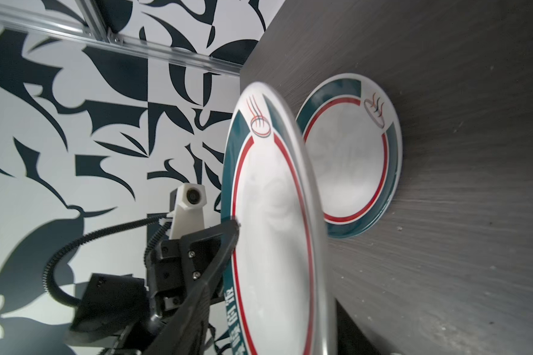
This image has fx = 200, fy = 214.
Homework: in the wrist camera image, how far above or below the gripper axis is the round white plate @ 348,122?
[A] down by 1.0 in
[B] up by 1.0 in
B
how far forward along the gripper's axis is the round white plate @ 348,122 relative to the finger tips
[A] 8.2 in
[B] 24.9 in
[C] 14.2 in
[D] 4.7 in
A
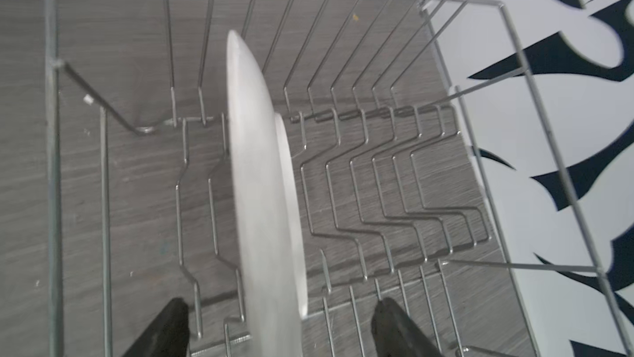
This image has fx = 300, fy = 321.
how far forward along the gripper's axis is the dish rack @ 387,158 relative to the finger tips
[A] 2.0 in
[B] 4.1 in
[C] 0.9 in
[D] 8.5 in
D
